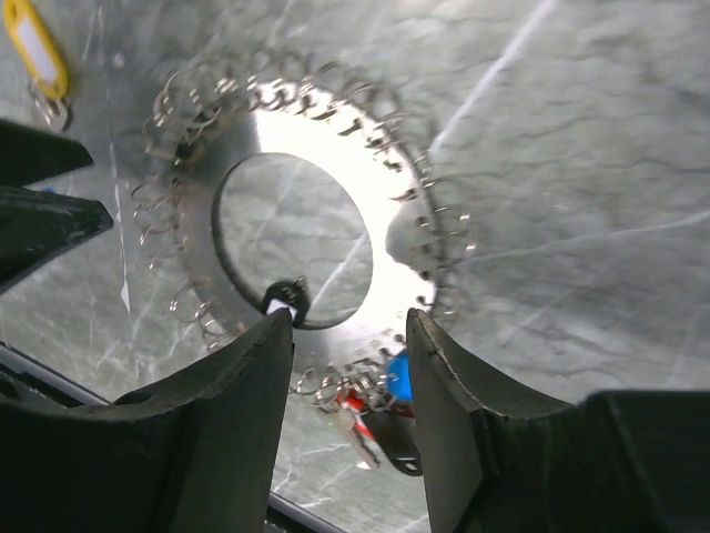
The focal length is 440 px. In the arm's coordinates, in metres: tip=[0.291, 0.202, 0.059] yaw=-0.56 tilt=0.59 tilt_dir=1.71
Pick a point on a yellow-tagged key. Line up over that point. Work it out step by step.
Yellow-tagged key: pixel (28, 33)
Going straight down, the gripper lands at: (394, 264)
Error right in the picture ≈ -0.186 m
Error up in the picture ≈ 0.093 m
Picture right, in the arm's axes = (cos(yaw), sin(yaw)) = (cos(-0.56), sin(-0.56)) = (0.847, -0.531)
Picture up, in the arm's axes = (-sin(yaw), cos(yaw)) = (0.531, 0.847)
Move = error right * picture right + error up * picture up = -0.186 * (0.847, -0.531) + 0.093 * (0.531, 0.847) = (-0.108, 0.178) m
Target = tip + move = (0.291, 0.202) + (-0.108, 0.178) = (0.183, 0.380) m
Distance to move = sqrt((-0.108)^2 + 0.178^2) = 0.208 m
Already lined up (within 0.02 m)? 0.208 >= 0.02, so no
